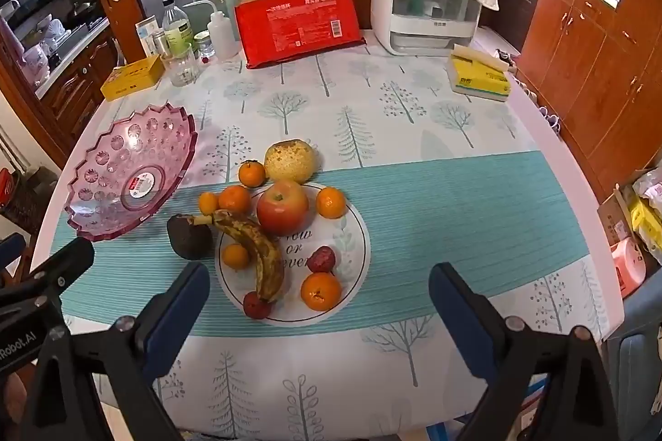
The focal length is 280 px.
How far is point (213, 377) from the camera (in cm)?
25.6
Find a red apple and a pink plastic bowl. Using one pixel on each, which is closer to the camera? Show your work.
Red apple: at (284, 203), depth ≈ 32.8 cm
Pink plastic bowl: at (134, 166), depth ≈ 44.5 cm
Depths: 32.8 < 44.5
Closer: red apple
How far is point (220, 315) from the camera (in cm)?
30.3
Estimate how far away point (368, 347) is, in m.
0.277
